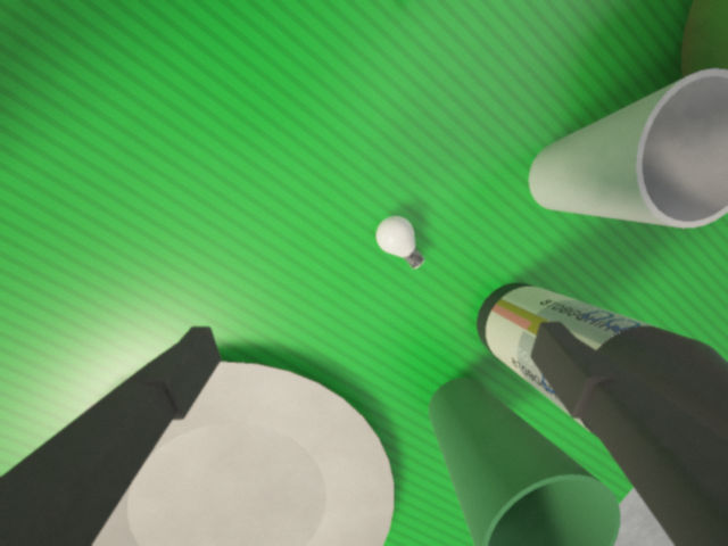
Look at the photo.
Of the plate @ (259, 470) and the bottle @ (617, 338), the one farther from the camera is the plate.
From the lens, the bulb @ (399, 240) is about 0.192 m away.
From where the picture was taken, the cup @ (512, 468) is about 0.152 m away.
